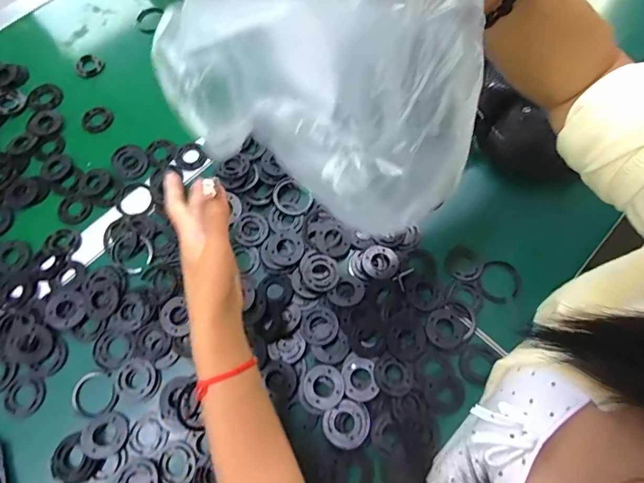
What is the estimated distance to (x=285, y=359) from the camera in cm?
44.6

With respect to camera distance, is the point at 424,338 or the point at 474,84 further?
the point at 424,338

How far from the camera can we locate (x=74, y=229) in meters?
0.518

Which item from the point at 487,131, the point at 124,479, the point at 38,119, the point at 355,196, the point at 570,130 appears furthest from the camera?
the point at 38,119

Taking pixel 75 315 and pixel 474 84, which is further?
pixel 75 315

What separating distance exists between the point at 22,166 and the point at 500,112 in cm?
64.8

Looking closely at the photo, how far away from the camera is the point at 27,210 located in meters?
0.527

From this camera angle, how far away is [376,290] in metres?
0.479

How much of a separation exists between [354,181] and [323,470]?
1.009 feet

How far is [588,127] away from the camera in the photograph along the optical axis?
328 mm

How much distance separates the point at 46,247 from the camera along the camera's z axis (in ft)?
1.662

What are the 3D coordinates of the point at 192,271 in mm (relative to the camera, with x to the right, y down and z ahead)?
(-109, 26, 339)

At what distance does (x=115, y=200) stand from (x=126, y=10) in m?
0.367

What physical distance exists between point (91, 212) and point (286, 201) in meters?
0.258

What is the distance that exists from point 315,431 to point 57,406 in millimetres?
289

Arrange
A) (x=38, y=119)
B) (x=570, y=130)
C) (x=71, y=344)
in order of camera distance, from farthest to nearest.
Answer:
(x=38, y=119), (x=71, y=344), (x=570, y=130)

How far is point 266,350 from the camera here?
45.0 centimetres

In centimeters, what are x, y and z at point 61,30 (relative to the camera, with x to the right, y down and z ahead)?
(-42.2, -34.2, 64.9)

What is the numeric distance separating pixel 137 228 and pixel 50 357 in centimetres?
17.5

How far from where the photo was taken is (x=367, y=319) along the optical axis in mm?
460

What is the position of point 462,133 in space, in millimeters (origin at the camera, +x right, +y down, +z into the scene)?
(95, -73, 272)

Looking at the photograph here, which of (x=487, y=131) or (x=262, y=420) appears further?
(x=487, y=131)

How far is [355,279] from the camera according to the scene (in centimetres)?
48.0
